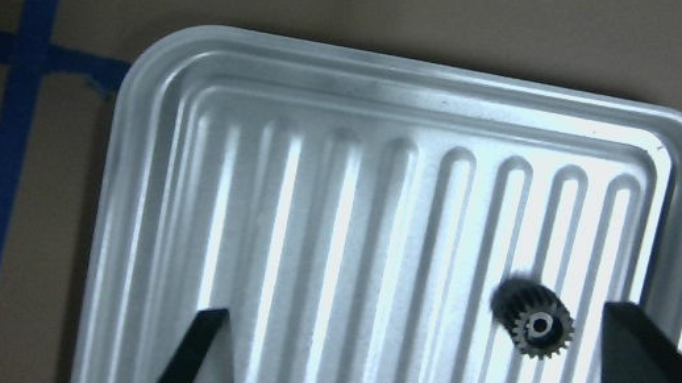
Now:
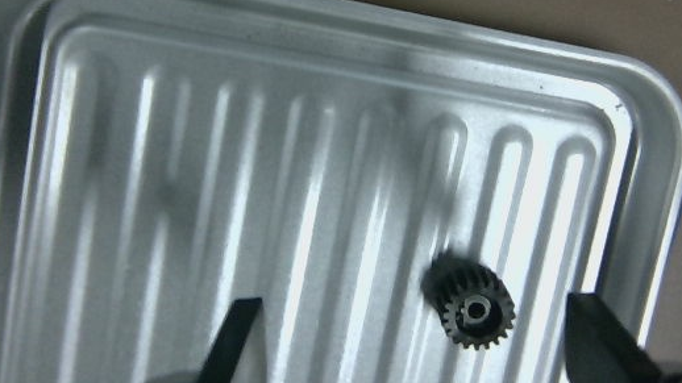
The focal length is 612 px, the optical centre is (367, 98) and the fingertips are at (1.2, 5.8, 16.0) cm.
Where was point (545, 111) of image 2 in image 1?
[598, 153]
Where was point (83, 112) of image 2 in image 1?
[211, 158]
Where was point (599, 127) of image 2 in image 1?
[643, 166]
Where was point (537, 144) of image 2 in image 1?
[592, 181]
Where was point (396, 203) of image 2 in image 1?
[471, 233]
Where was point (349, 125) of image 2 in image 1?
[431, 167]
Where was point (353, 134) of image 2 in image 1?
[435, 174]
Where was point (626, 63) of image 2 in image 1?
[667, 113]
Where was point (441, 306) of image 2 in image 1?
[510, 321]
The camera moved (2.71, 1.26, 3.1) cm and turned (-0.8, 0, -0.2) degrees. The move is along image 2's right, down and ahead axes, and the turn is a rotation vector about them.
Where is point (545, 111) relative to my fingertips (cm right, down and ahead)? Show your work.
Match in image 1: (598, 153)
Lens distortion: small
Without the rotation = (598, 153) rotated by (0.8, 0, 0.2) degrees = (598, 145)
Shift in x = 598 - 545 = 53 px
Pixels from centre = 598 - 367 = 231 px
Depth = (focal length * move right - pixels from centre * move ahead) / shift = (612 * 2.71 - 231 * 3.1) / 53 = (1658.52 - 716.1) / 53 = 942.42 / 53 = 17.8 cm
Right of the camera = (x - centre x) * depth / focal length = (545 - 367) * 17.8 / 612 = 5.2 cm
Down from the camera = (y - centre y) * depth / focal length = (111 - 98) * 17.8 / 612 = 0.4 cm
Offset = (right, down, depth) - fingertips = (5.2, 0.4, 17.8) - (1.2, 5.8, 16.0) = (4.0, -5.4, 1.8) cm
Is that point where the fingertips would close? no
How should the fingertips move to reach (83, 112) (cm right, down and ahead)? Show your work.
Match in image 1: (211, 158)
Lens distortion: small
Without the rotation = (211, 158) rotated by (0.8, 0, 0.2) degrees = (211, 149)
Shift in x = 211 - 83 = 128 px
Pixels from centre = 211 - 367 = -156 px
Depth = (focal length * move right - pixels from centre * move ahead) / shift = (612 * 2.71 - (-156) * 3.1) / 128 = (1658.52 - (-483.6)) / 128 = 2142.12 / 128 = 16.7 cm
Right of the camera = (x - centre x) * depth / focal length = (83 - 367) * 16.7 / 612 = -7.7 cm
Down from the camera = (y - centre y) * depth / focal length = (112 - 98) * 16.7 / 612 = 0.4 cm
Offset = (right, down, depth) - fingertips = (-7.7, 0.4, 16.7) - (1.2, 5.8, 16.0) = (-8.9, -5.4, 0.7) cm
Is that point where the fingertips would close? no
